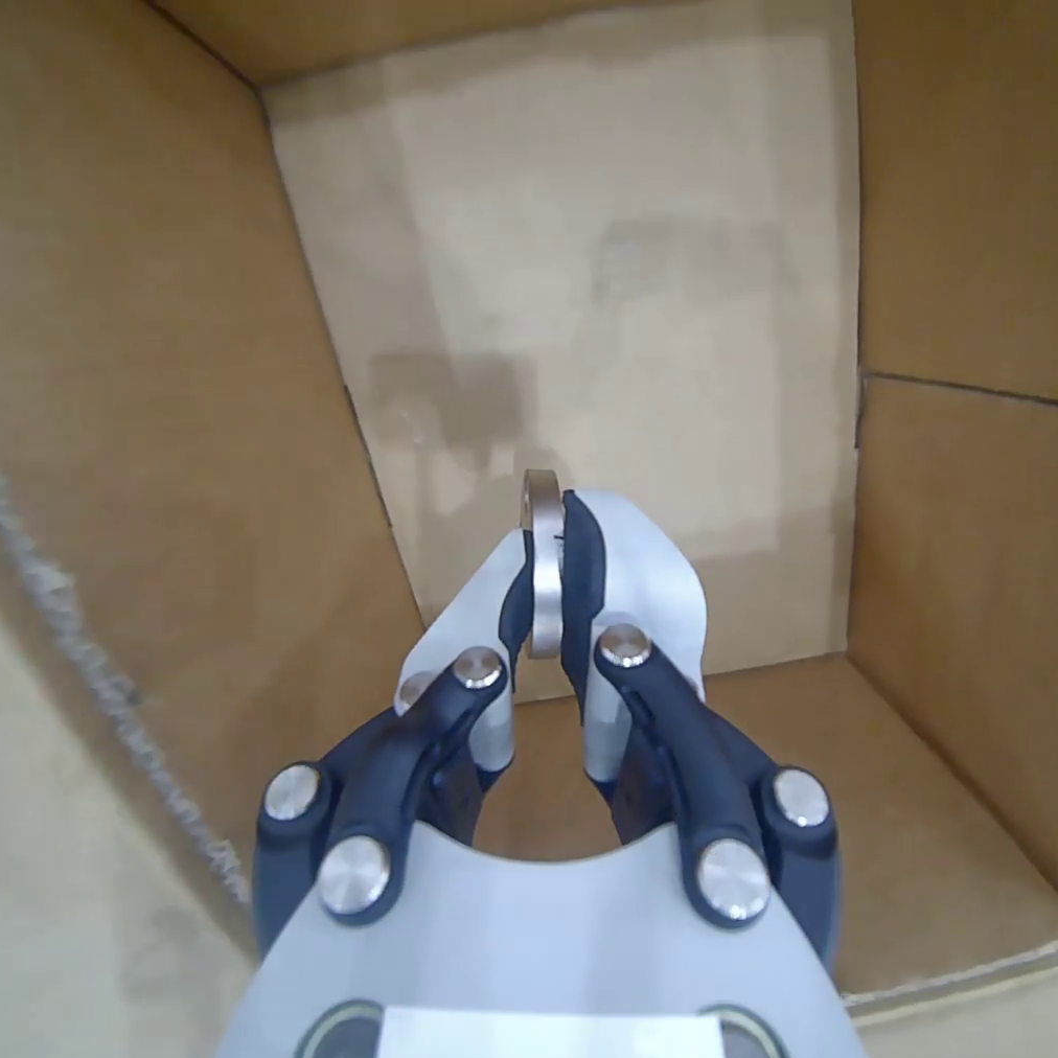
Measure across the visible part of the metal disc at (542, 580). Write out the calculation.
Actual size ≈ 4.6 cm
Edge pixels: (542, 470), (542, 658)
Size in pixels = 658 - 470 = 188 px
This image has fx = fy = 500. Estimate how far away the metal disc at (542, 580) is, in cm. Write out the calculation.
Distance from the camera = focal length × actual size / size in pixels = 500 × 4.6 / 188 = 12.2 cm
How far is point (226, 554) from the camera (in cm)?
12.5
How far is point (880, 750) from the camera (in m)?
0.206
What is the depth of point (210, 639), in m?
0.115
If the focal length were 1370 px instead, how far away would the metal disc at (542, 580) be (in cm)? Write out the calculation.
Distance from the camera = focal length × actual size / size in pixels = 1370 × 4.6 / 188 = 33.5 cm
